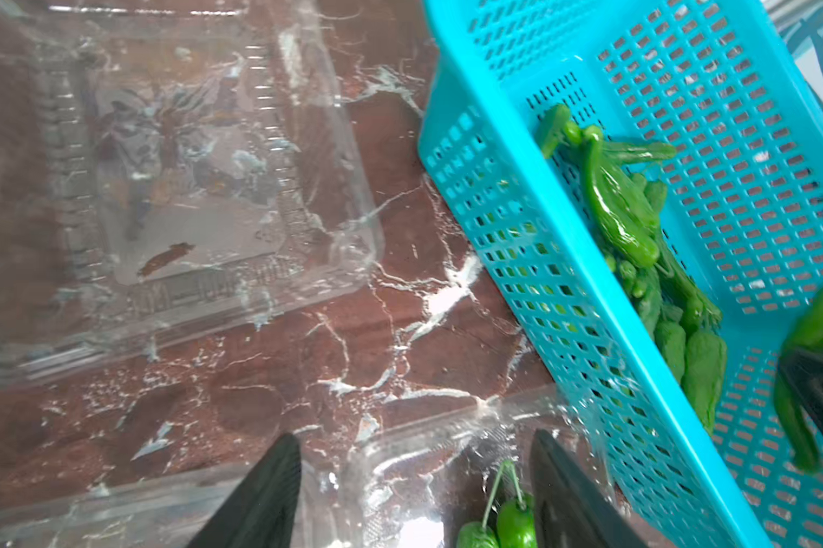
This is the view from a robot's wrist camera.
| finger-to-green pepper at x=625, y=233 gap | 21.9 centimetres |
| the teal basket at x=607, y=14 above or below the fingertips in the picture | above |
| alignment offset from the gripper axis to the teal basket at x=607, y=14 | right 15.6 centimetres; up 10.7 centimetres |
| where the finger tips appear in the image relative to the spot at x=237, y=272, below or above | below |
